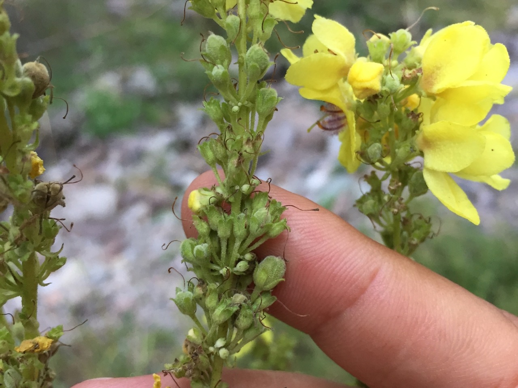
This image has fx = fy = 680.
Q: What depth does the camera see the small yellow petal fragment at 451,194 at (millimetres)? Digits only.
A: 95
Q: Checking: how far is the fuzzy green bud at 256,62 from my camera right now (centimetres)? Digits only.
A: 8.2
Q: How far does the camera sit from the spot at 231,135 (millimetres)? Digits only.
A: 84
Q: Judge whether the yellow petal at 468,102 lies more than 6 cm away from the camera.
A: yes
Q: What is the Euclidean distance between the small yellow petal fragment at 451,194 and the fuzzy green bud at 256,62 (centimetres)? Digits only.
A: 3.4
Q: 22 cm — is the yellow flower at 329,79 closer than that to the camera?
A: yes
